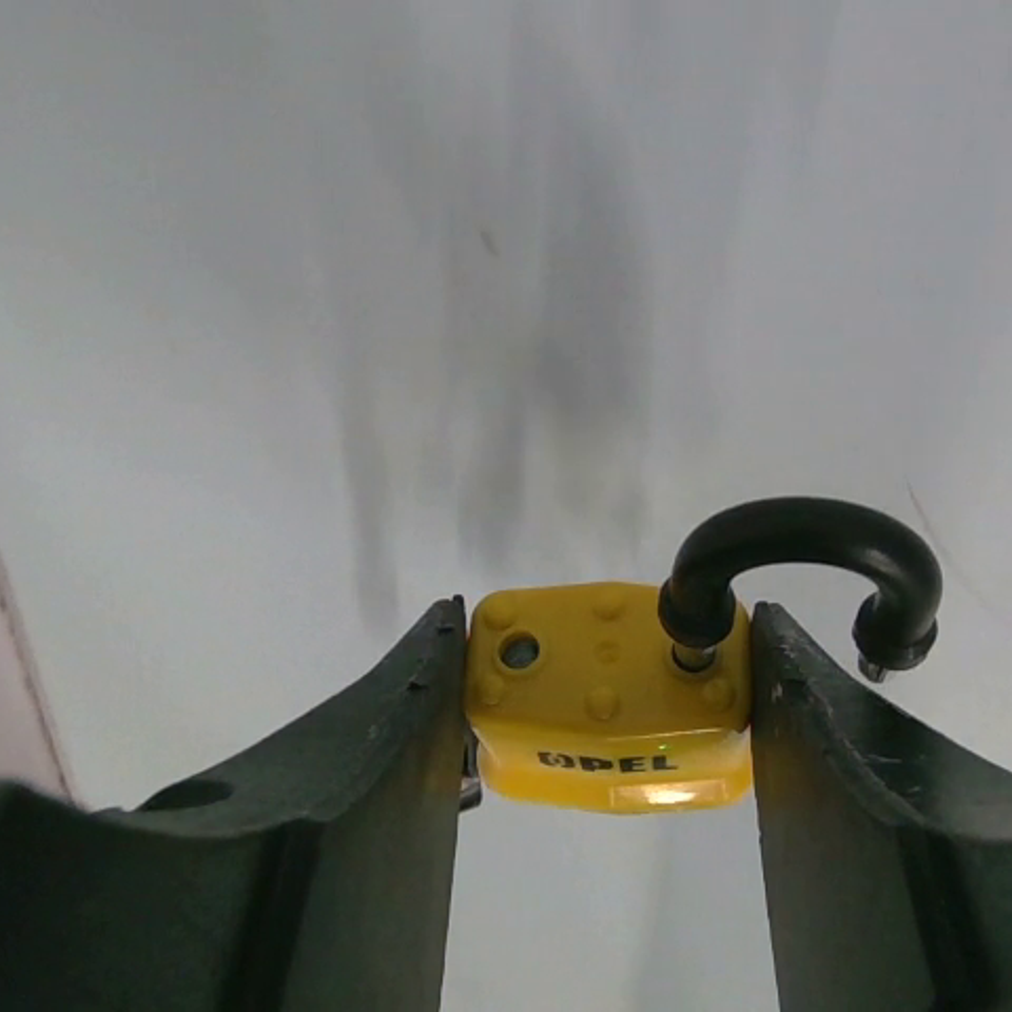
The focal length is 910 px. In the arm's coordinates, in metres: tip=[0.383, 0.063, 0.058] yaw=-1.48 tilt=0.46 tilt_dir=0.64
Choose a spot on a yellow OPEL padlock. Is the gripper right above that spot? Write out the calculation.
Yellow OPEL padlock: at (608, 728)
Going straight down, the gripper lands at: (621, 623)
Error right in the picture ≈ 0.003 m
Error up in the picture ≈ -0.004 m
Picture right, in the arm's axes = (cos(yaw), sin(yaw)) = (cos(-1.48), sin(-1.48)) = (0.091, -0.996)
Picture up, in the arm's axes = (-sin(yaw), cos(yaw)) = (0.996, 0.091)
Move = error right * picture right + error up * picture up = 0.003 * (0.091, -0.996) + (-0.004) * (0.996, 0.091) = (-0.004, -0.003) m
New position = tip + move = (0.383, 0.063) + (-0.004, -0.003) = (0.379, 0.060) m
Distance to move = sqrt((-0.004)^2 + (-0.003)^2) = 0.005 m
Lined up (within 0.02 m)? 0.005 < 0.02, so yes
